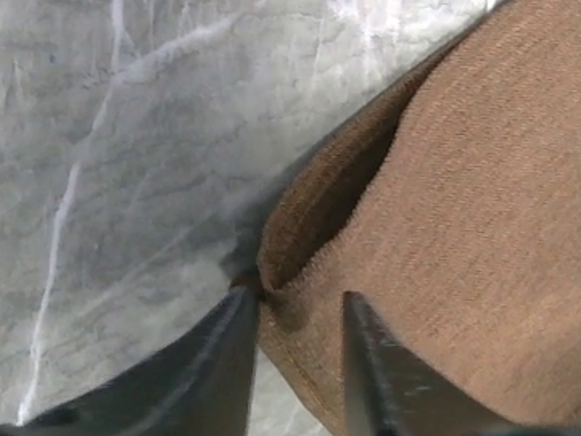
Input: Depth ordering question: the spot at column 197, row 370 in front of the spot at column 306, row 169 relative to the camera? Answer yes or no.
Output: yes
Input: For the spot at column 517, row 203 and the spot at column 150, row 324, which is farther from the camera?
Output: spot at column 517, row 203
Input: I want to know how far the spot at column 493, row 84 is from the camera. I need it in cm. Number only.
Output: 19.1
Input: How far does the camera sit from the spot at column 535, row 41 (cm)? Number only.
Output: 19.2
